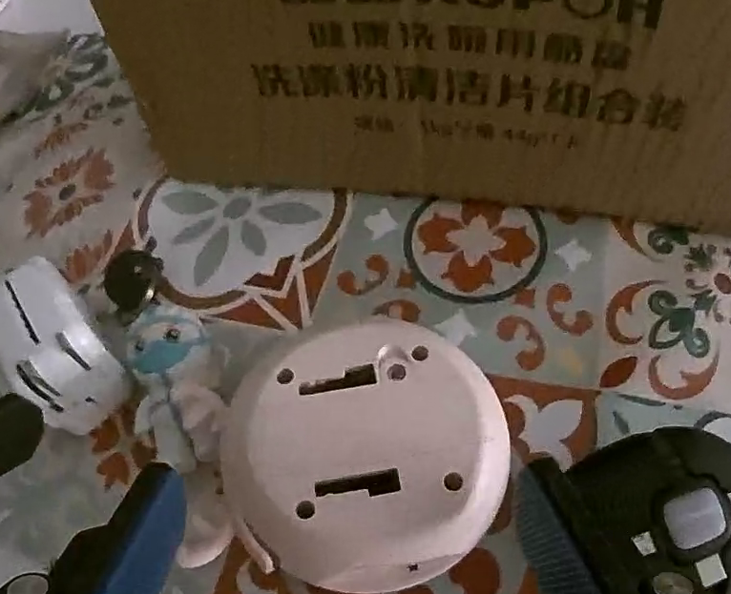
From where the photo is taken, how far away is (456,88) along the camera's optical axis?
164 mm

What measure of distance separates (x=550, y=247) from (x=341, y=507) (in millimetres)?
119

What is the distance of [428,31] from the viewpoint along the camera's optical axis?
0.148 m

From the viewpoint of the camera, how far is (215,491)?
14.8 centimetres

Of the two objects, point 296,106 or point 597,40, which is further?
point 296,106

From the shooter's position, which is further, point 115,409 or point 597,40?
point 115,409

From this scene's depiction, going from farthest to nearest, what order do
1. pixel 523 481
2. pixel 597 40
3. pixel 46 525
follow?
pixel 46 525 > pixel 597 40 > pixel 523 481

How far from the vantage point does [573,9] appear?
13.1 centimetres

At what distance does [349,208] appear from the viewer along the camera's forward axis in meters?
0.214

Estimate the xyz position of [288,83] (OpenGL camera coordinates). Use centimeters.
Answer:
(-2.4, 6.7, -17.4)

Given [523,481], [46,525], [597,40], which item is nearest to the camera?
[523,481]

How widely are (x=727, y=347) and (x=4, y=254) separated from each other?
0.949 ft

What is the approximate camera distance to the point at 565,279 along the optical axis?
187 mm

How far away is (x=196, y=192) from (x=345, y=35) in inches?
4.06

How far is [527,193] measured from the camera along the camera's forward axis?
19.5 centimetres

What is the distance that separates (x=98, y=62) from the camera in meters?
0.312

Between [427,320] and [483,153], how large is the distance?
0.188 feet

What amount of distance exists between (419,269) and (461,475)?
0.283 feet

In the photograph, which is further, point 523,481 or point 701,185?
point 701,185

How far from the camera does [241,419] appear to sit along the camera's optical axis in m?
0.134

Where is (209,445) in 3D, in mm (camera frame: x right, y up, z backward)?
(-43, -41, -154)

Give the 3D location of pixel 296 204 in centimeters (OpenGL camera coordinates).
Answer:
(-2.6, 3.5, -21.9)

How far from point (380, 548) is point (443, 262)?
0.105 meters
